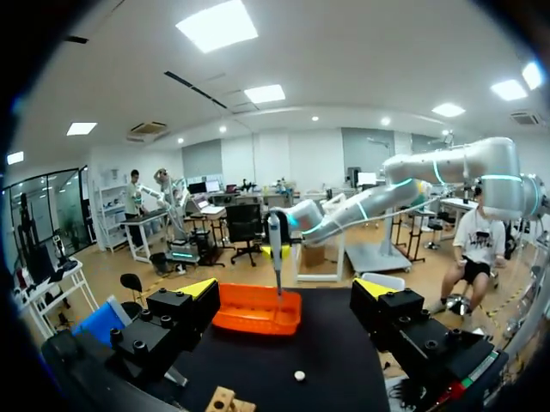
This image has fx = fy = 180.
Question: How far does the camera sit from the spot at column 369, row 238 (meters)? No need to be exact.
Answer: 3.1

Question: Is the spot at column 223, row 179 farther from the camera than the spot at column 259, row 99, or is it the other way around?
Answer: spot at column 223, row 179

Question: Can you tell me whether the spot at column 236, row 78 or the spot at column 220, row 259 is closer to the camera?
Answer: spot at column 236, row 78

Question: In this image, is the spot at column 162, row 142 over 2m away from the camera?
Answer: yes

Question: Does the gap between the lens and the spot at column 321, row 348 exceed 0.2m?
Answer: yes

